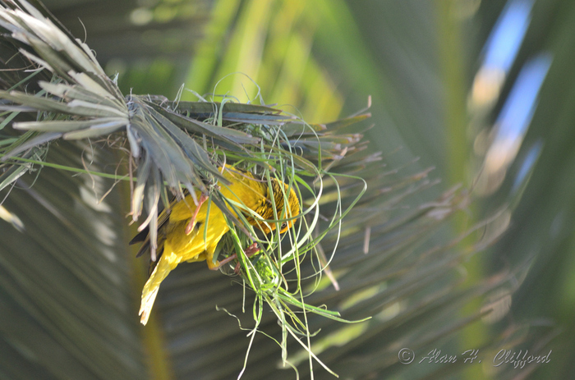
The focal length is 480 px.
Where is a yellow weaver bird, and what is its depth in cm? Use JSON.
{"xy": [194, 226], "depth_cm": 26.6}
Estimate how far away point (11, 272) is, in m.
0.342
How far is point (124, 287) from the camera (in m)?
0.322
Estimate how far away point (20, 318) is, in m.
0.357
